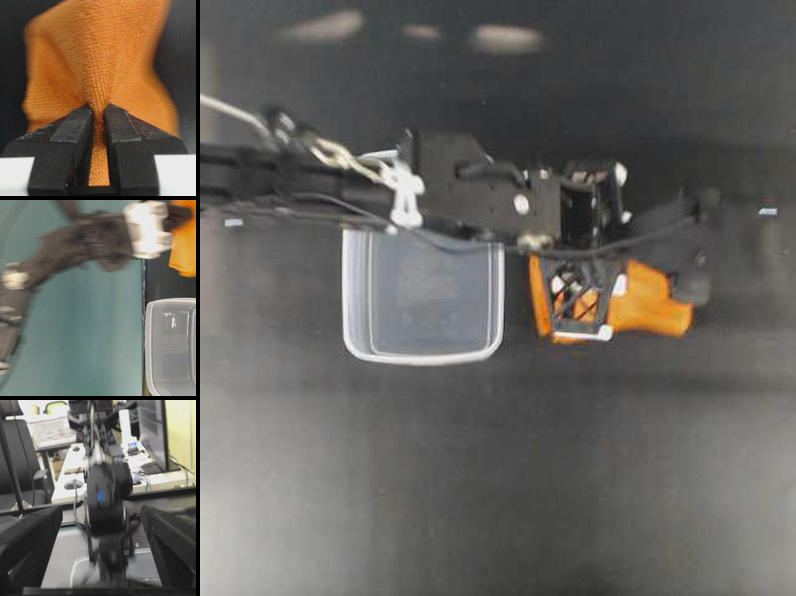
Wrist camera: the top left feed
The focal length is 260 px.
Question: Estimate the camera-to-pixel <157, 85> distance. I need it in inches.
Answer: Estimated at 7.9 in.

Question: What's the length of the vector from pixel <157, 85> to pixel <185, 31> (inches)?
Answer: About 1.8 in apart.

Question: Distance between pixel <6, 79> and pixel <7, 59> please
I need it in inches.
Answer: That's roughly 0.6 in.

